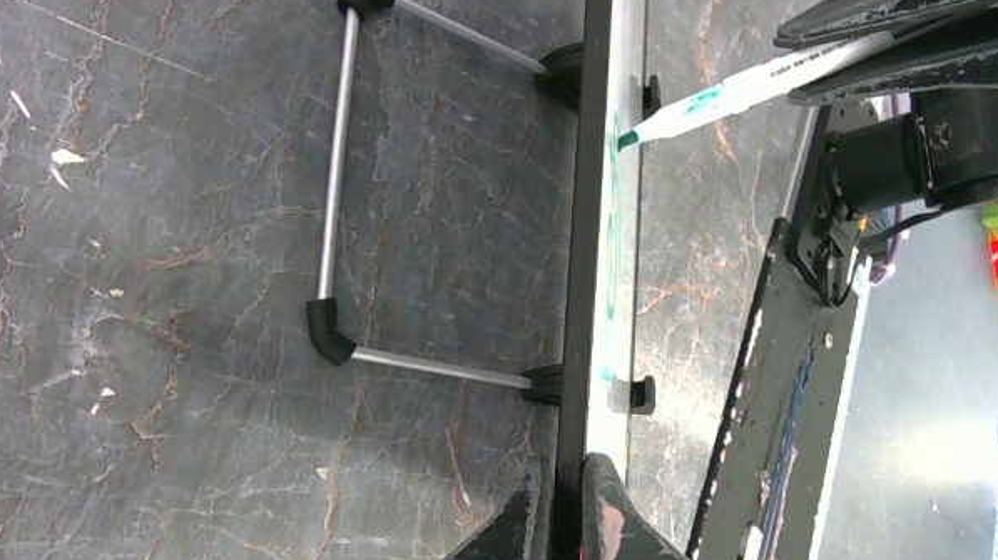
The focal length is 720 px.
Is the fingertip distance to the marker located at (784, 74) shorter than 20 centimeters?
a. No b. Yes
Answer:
b.
